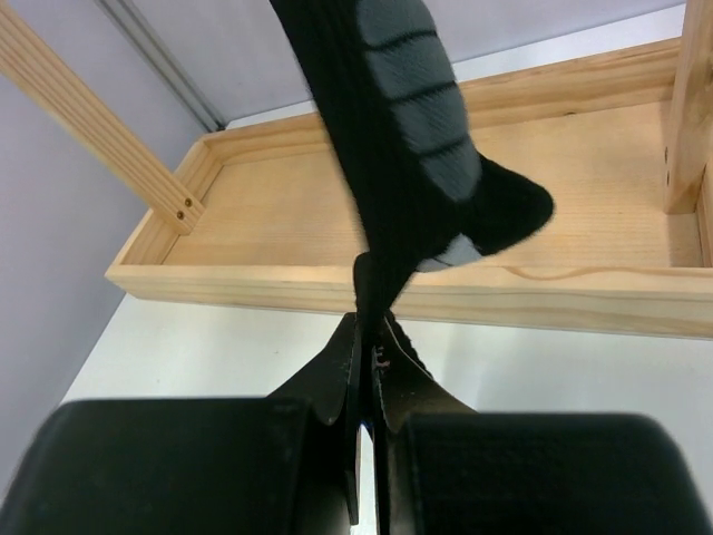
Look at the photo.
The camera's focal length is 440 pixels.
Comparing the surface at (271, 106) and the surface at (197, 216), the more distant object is the surface at (271, 106).
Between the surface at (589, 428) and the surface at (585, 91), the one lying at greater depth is the surface at (585, 91).
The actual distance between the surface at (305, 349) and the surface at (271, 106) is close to 0.480m.
